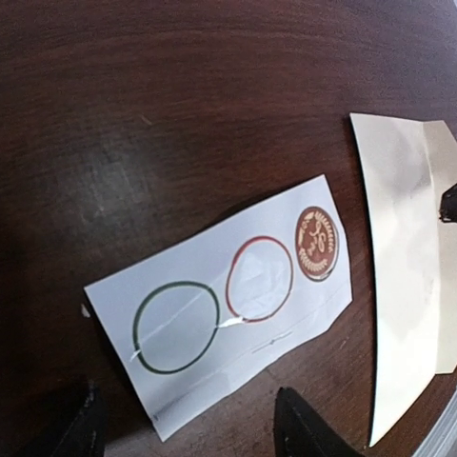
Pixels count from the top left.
- gripper cam: up or down to line up with the small white card seen at (x=195, y=318)?
- Up.
- how far forward must the claw go to be level with the small white card seen at (x=195, y=318)
- 0.8 inches.
